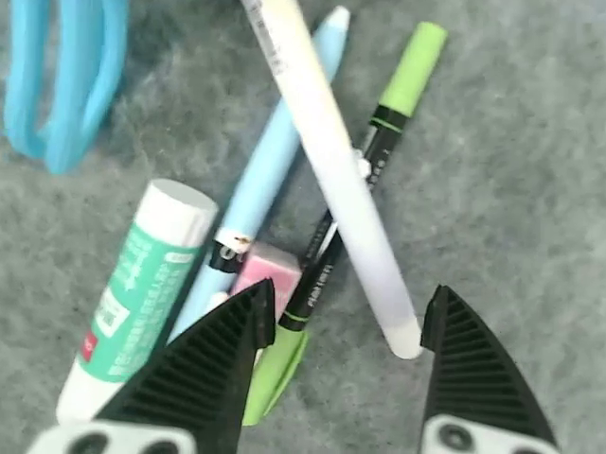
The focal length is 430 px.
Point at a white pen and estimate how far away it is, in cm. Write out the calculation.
Location: (327, 170)
Edge pixels: (318, 183), (358, 166)
Size in pixels = √((358 - 318)² + (183 - 166)²) = 43 px
Actual size ≈ 1.2 cm
Depth = focal length × actual size / size in pixels = 430 × 1.2 / 43 = 12.0 cm
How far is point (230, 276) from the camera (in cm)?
13.1
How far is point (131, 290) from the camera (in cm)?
12.0
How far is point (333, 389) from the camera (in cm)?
15.9
